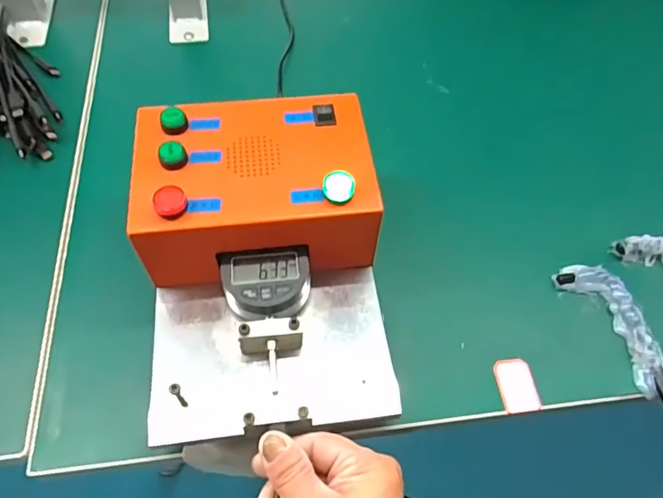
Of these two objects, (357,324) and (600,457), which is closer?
(357,324)

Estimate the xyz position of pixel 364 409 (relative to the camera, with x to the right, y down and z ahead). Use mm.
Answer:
(20, 97, 309)

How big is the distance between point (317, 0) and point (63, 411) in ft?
1.594

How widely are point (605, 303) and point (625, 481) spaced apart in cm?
104.2

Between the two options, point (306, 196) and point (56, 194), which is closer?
point (306, 196)

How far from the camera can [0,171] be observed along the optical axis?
0.423m

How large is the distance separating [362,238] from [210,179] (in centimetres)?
10.8

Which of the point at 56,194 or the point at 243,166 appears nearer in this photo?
the point at 243,166

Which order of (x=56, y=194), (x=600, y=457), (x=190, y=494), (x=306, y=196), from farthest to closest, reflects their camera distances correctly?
1. (x=600, y=457)
2. (x=190, y=494)
3. (x=56, y=194)
4. (x=306, y=196)

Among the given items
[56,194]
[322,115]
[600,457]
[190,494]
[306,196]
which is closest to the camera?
[306,196]

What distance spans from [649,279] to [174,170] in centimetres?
36.2

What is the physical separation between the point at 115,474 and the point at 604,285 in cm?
42.5

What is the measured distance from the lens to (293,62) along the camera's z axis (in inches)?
20.40

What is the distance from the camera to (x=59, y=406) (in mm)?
327

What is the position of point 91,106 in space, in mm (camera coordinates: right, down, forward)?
(-222, -132, 474)

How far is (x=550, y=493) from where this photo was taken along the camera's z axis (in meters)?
1.266

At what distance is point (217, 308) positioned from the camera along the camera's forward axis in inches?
13.39

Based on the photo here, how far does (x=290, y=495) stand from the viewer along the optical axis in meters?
0.252

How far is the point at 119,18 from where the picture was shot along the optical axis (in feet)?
1.814

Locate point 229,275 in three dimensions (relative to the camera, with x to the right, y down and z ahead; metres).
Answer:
(-0.064, 0.017, 0.321)

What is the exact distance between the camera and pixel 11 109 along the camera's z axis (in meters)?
0.433

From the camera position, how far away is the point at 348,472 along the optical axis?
260 mm

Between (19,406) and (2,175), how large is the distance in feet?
0.662
